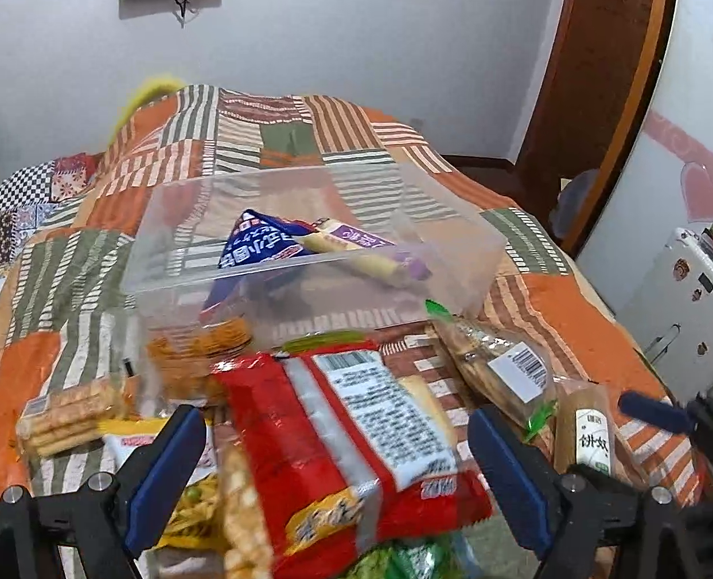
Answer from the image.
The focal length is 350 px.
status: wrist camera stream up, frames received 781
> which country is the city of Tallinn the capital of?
Tallinn is the capital of Estonia.
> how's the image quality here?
A bit soft and grainy, but readable.
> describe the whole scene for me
Several packaged snacks are spread over a patchwork bedspread in front of a clear plastic box that has a couple of packets in it. Dark gripper fingers with blue pads come in from the bottom, with a large red packet between them. Behind the bed are a plain pale wall and a brown wooden door.
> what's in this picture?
A gripper's view of packaged snacks and a clear plastic box on a striped patchwork bedspread.
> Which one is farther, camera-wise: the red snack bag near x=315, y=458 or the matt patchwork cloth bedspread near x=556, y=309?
the matt patchwork cloth bedspread
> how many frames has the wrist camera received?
It has received 781 frames.
